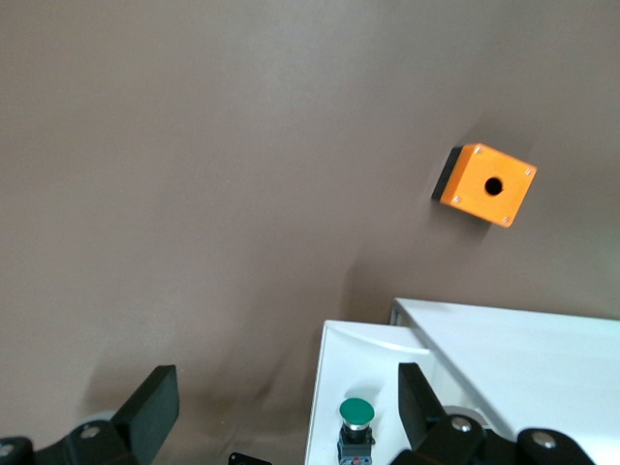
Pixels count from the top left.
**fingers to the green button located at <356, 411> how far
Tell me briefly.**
Something like 30.8 centimeters.

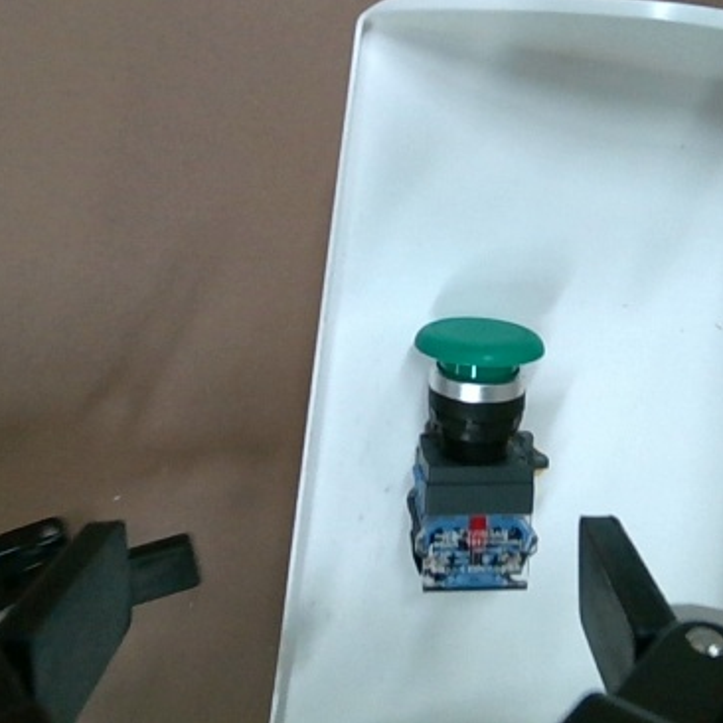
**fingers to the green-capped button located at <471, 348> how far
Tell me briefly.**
Something like 7.1 centimeters.

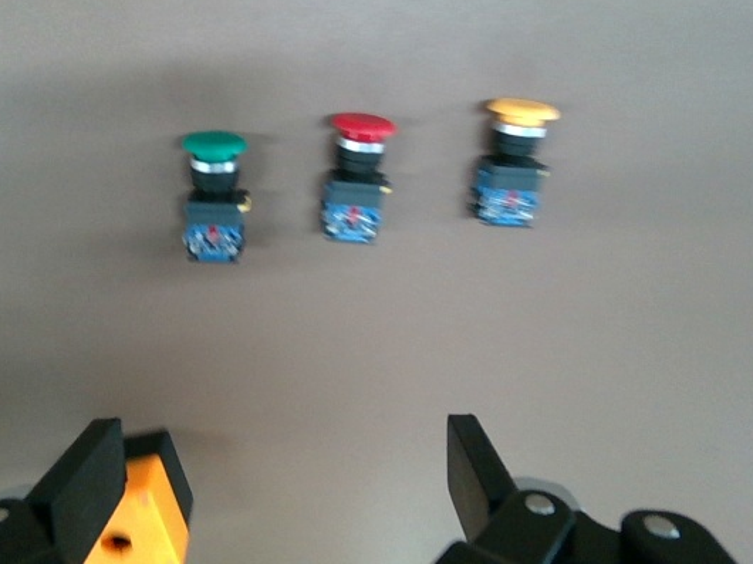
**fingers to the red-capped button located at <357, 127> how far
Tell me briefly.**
Something like 20.1 centimeters.

